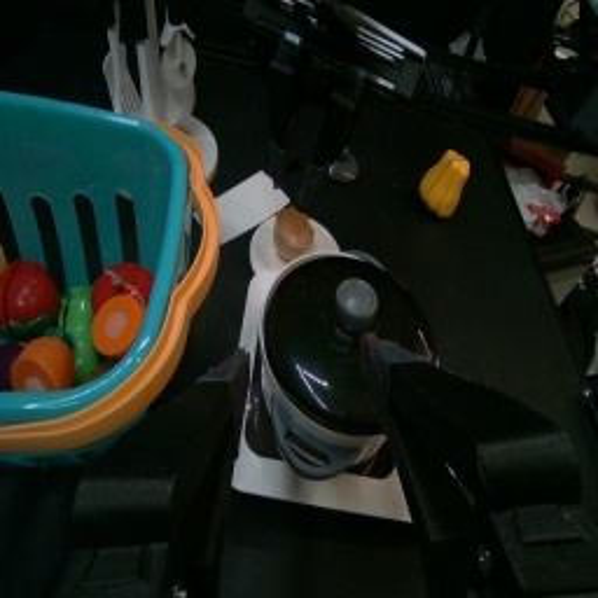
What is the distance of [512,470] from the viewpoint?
2.81 inches

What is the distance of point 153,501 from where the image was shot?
2.72 inches

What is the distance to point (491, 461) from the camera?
7.2cm

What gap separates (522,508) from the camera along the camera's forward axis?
0.234ft

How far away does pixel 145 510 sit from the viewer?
69 mm

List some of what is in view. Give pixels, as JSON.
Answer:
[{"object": "yellow toy", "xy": [442, 181]}]

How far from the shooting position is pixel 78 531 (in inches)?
2.68

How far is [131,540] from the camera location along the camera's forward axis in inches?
2.70

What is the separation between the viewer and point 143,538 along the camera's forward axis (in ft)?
0.23
